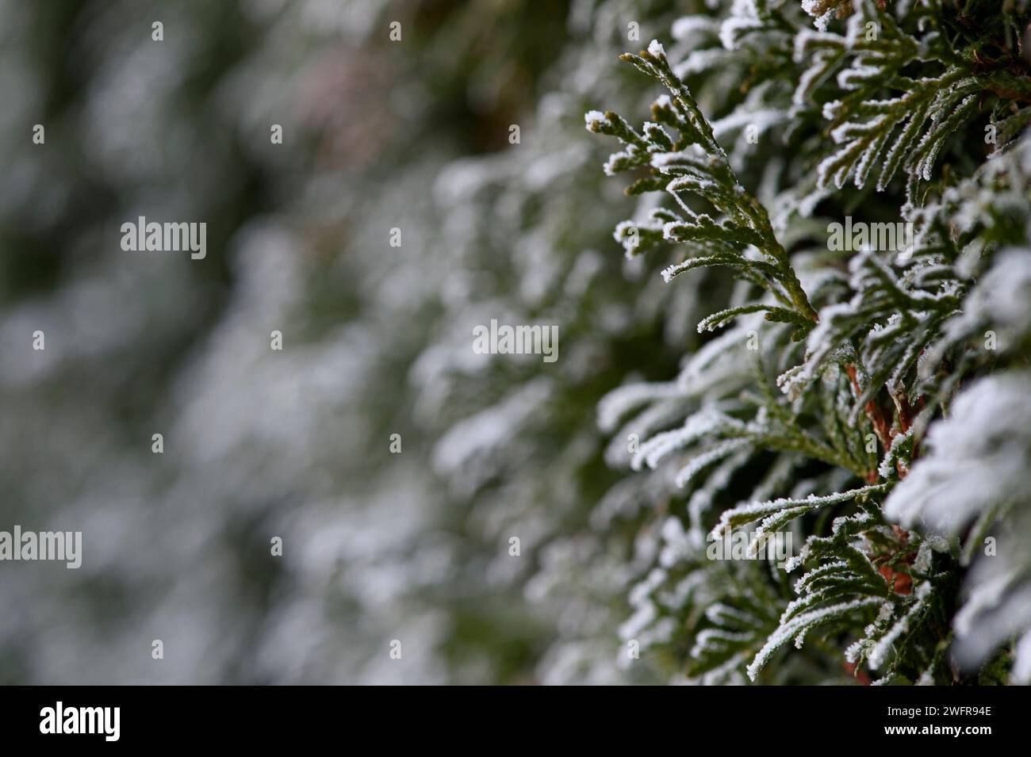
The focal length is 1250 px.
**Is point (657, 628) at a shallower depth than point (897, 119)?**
no

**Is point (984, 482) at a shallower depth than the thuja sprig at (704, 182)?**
yes

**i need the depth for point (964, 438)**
230 mm

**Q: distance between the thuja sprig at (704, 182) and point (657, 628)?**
151 mm

